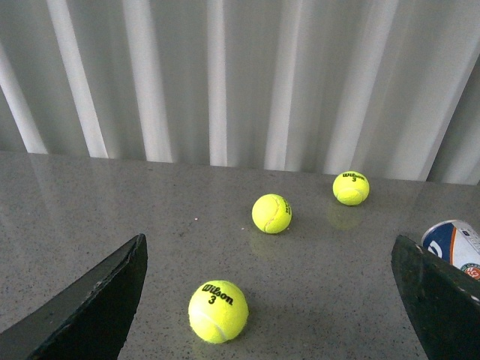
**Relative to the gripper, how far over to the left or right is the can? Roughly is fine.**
Right by 25 cm.

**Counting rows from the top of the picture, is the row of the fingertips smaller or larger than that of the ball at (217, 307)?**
Smaller.

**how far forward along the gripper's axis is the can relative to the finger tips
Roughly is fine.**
20 cm.

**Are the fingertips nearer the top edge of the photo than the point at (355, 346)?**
Yes.

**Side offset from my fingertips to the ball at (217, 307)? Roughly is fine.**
Left by 3 cm.

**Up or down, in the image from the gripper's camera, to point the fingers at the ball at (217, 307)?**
Down.

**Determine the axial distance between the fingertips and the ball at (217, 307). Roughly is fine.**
13 cm.

